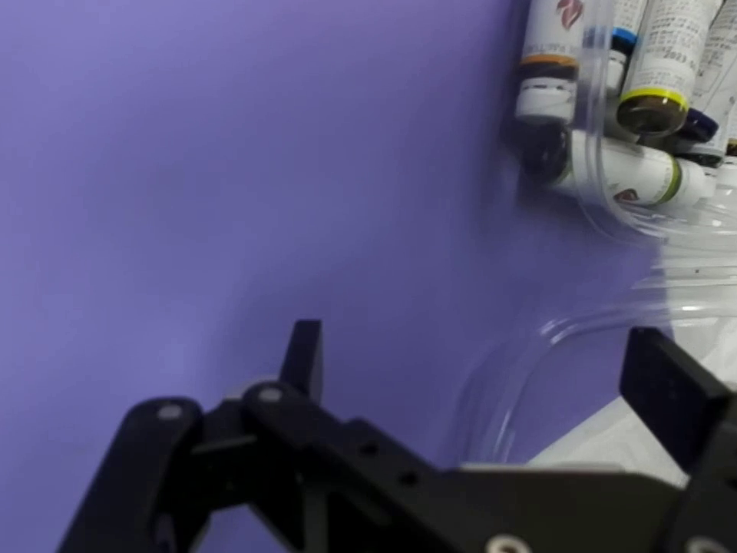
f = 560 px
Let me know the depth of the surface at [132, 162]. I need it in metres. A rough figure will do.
0.17 metres.
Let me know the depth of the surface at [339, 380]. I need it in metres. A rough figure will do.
0.21 metres.
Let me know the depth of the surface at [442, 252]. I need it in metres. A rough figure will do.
0.23 metres.
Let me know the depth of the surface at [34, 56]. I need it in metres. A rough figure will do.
0.16 metres.
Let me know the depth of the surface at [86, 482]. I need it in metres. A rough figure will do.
0.18 metres.
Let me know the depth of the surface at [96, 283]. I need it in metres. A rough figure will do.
0.17 metres.
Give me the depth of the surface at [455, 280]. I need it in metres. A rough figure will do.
0.23 metres.
